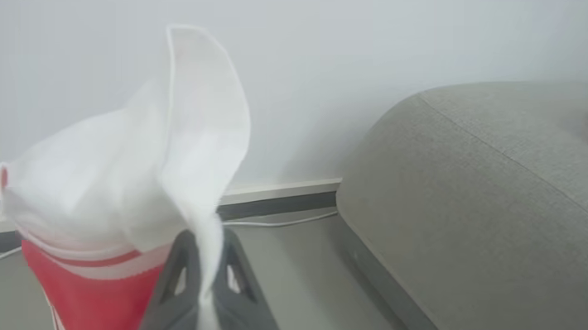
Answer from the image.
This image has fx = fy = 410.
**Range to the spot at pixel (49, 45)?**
about 47.4 cm

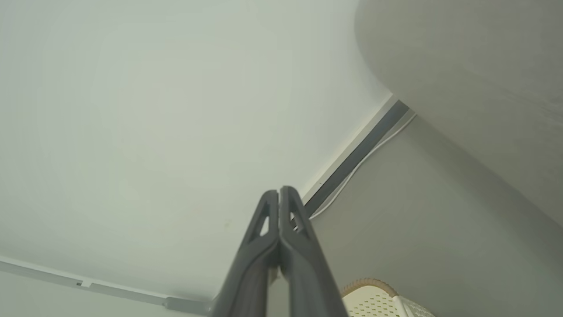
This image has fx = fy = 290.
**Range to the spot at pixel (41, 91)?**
about 57.7 cm

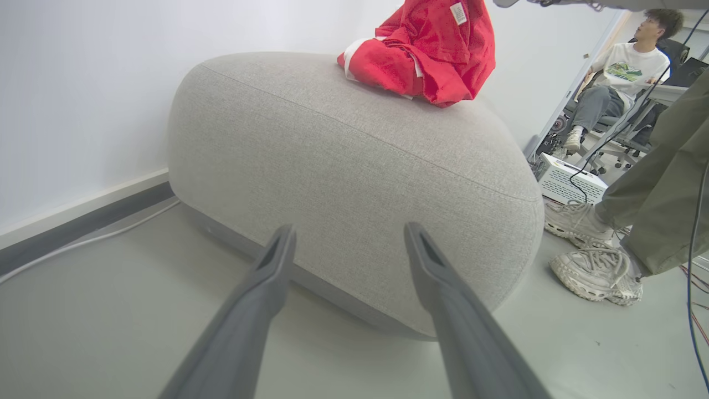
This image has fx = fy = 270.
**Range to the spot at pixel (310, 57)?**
about 45.1 cm

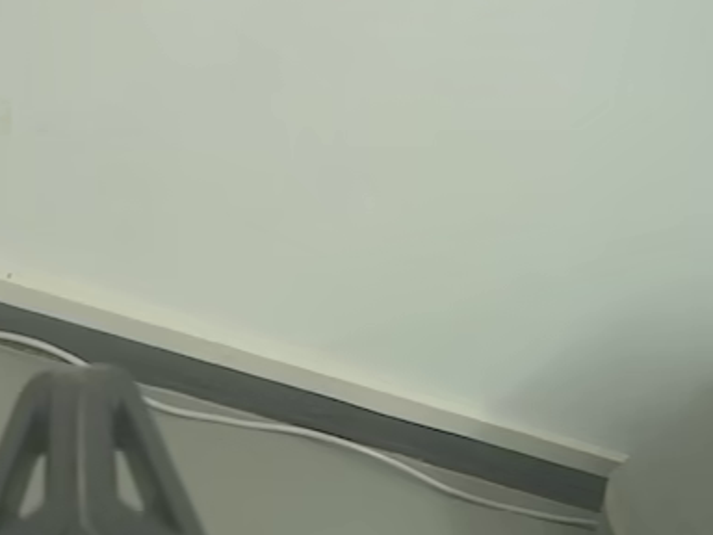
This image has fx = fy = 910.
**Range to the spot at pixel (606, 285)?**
about 85.8 cm

